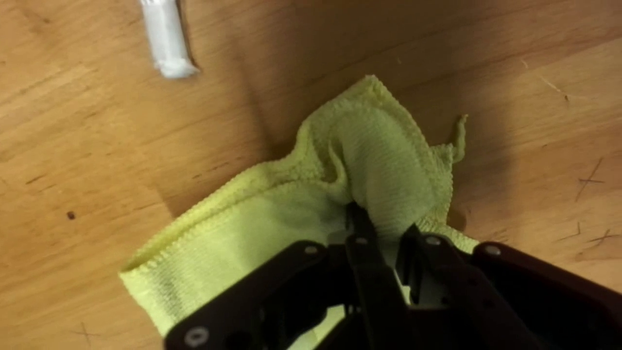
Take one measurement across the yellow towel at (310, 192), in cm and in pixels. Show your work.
Actual span ≈ 15.4 cm
Opposite edges: (156, 235), (463, 151)
Span in the image = √((463 - 156)² + (235 - 151)²) = 318 px
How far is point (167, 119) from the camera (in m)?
0.17
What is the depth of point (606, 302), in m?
0.10
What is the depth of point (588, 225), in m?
0.19
